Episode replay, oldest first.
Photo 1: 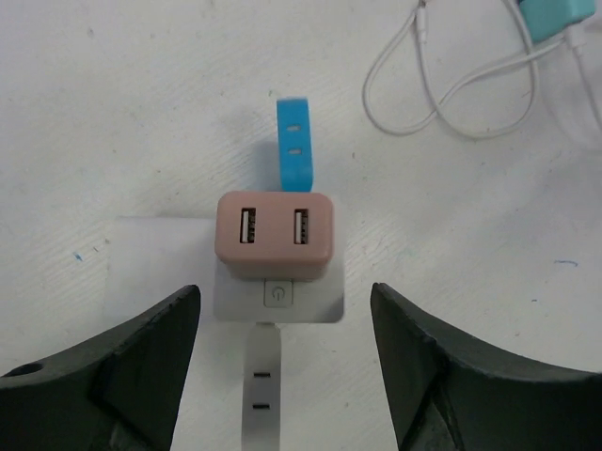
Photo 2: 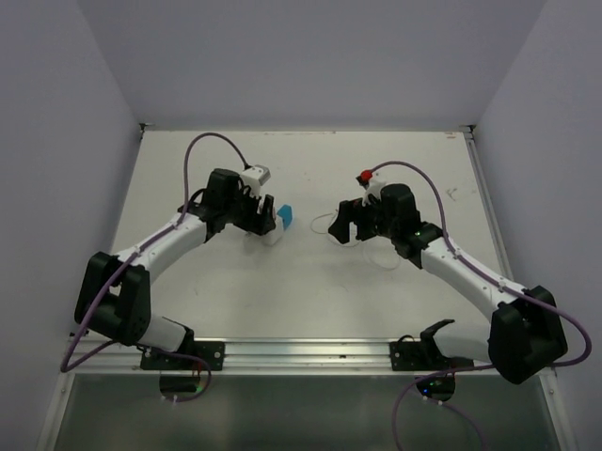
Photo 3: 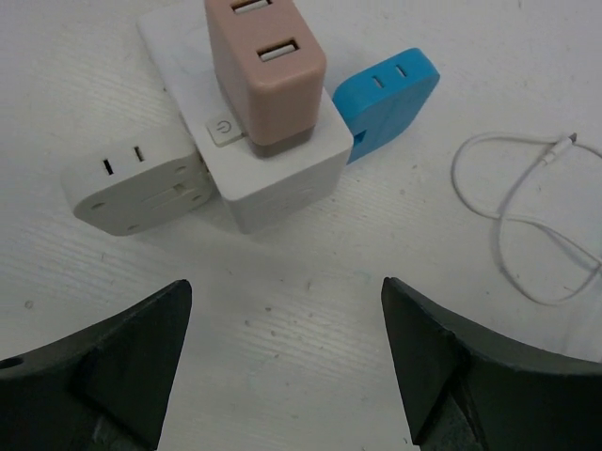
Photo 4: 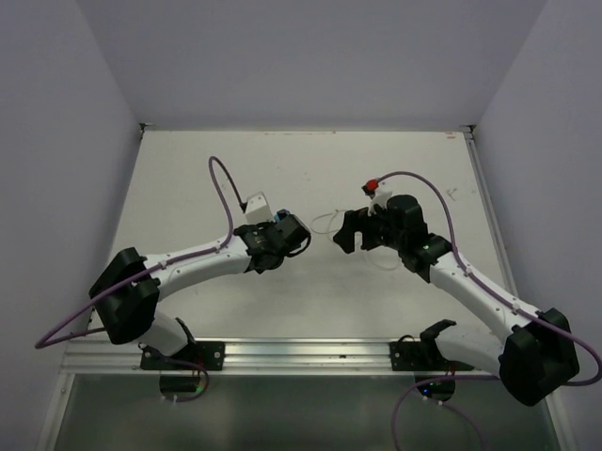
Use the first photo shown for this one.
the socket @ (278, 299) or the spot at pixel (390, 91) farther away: the spot at pixel (390, 91)
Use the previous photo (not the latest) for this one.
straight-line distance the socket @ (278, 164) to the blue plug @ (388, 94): 5.9 centimetres
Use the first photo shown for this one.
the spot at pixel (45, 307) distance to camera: 21.3 centimetres
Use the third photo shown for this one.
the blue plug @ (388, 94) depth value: 15.8 centimetres
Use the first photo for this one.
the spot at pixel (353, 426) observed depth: 26.0 centimetres
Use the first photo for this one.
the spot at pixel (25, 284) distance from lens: 21.0 centimetres
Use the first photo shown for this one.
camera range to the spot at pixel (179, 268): 23.1 centimetres
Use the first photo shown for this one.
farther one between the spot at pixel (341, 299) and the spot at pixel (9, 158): the spot at pixel (9, 158)
